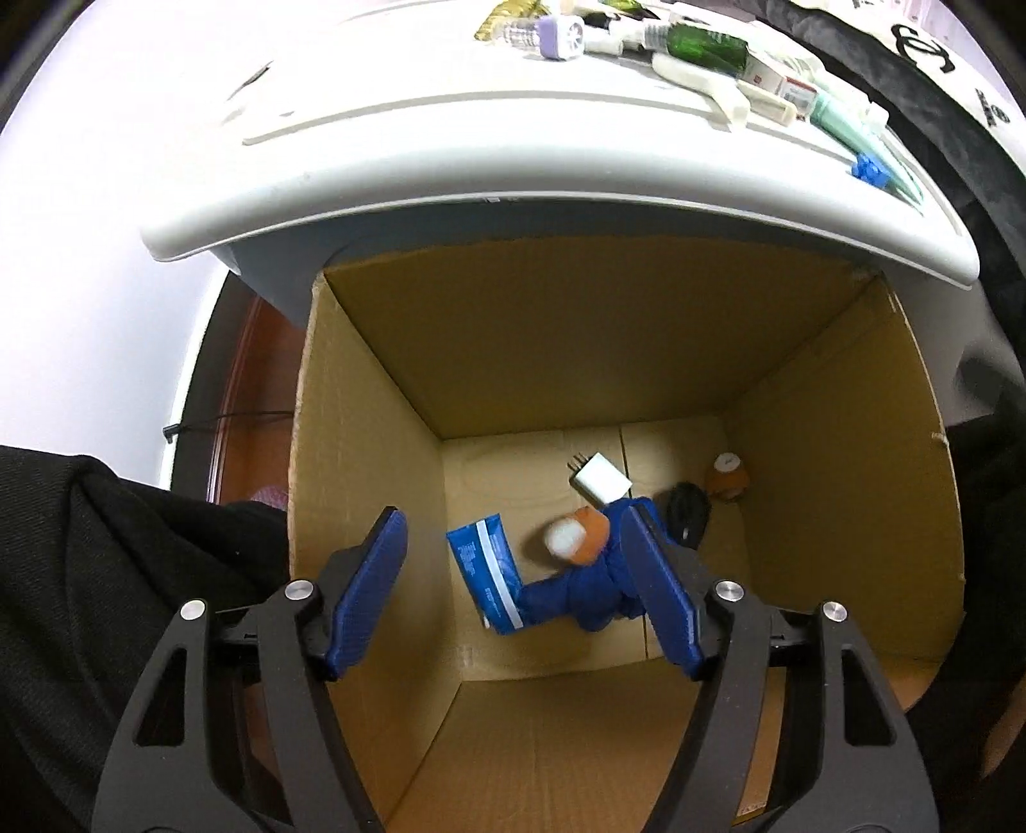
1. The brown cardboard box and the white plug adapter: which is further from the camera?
the white plug adapter
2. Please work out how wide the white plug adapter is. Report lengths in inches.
2 in
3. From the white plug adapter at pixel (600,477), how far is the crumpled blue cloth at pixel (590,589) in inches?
5 in
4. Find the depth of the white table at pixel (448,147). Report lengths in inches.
5 in
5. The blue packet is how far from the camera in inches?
15 in
